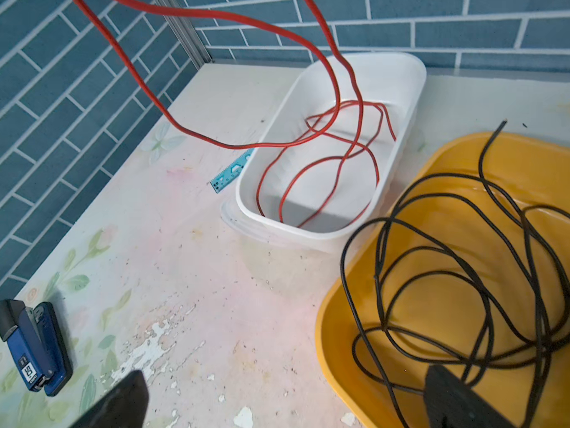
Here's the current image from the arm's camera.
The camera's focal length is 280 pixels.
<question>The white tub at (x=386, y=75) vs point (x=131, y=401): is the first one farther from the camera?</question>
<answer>Yes</answer>
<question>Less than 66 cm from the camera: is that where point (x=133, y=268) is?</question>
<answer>Yes</answer>
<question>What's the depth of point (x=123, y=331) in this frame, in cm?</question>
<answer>37.1 cm.</answer>
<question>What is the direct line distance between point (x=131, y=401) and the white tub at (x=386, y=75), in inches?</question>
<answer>Best guess: 15.7 in.</answer>
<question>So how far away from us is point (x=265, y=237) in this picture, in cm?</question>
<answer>The camera is 36.3 cm from point (x=265, y=237).</answer>
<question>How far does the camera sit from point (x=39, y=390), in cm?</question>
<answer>Point (x=39, y=390) sits about 34.6 cm away.</answer>
